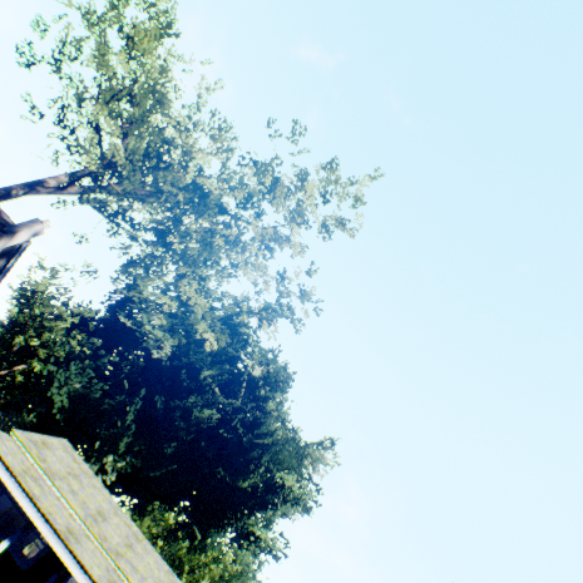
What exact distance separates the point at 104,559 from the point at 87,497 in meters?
4.02

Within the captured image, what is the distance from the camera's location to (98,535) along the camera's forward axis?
57.6 feet

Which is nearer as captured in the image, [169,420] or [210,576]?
[169,420]

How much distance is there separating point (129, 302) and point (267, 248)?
33.5m

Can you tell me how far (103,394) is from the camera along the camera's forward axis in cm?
4431

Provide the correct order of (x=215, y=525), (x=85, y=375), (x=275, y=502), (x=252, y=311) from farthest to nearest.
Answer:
(x=215, y=525) > (x=275, y=502) > (x=85, y=375) > (x=252, y=311)

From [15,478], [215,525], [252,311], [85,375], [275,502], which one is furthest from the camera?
[215,525]

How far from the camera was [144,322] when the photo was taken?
149 feet

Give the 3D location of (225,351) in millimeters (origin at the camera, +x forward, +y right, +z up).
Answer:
(46569, -7824, -7128)

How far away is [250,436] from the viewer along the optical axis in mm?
48745

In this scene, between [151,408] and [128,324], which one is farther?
[151,408]

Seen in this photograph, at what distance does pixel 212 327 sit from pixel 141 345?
8.83 metres

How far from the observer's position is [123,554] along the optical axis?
1835cm

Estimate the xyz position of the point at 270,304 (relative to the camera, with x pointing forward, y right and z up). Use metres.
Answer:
(55.87, -3.08, -1.90)

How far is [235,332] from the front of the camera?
5422 centimetres

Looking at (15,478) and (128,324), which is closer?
(15,478)

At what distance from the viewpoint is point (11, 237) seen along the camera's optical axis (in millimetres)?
24574

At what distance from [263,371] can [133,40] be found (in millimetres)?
37730

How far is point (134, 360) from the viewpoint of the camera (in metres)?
45.0

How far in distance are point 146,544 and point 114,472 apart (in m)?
24.3

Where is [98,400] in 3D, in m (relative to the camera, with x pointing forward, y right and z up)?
(41.77, -20.24, -11.50)

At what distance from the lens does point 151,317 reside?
1753 inches

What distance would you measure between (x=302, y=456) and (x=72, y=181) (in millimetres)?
41452
